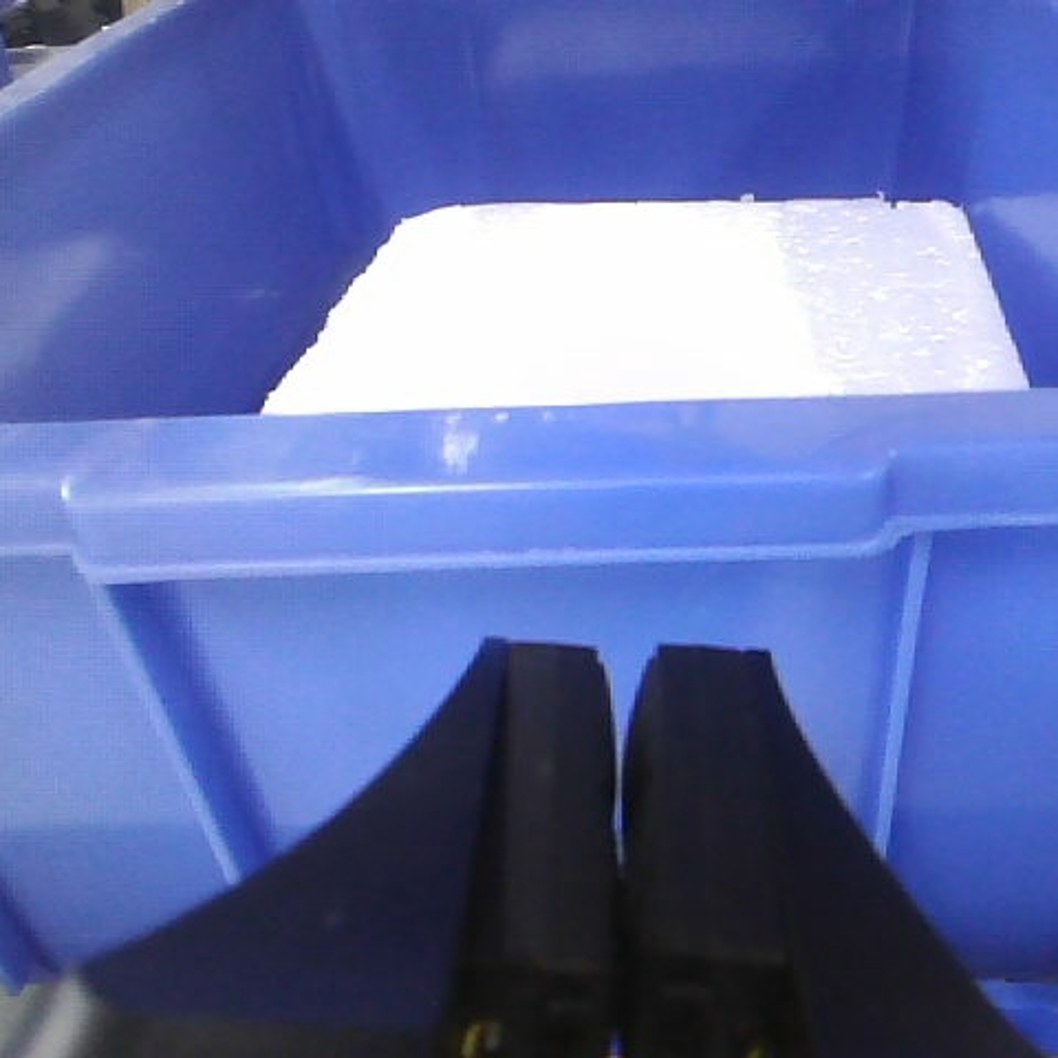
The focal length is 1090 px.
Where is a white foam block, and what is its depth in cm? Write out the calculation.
Pixel: (642, 296)
Edges: (330, 311), (993, 289)
Apparent span = √((993 − 330)² + (311 − 289)²) = 663 px
True span ≈ 25.4 cm
Depth = focal length × true span ÷ apparent span = 1090 × 25.4 ÷ 663 = 41.8 cm
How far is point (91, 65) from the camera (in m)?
0.359
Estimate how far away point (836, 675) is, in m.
0.205
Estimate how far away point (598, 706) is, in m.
0.106
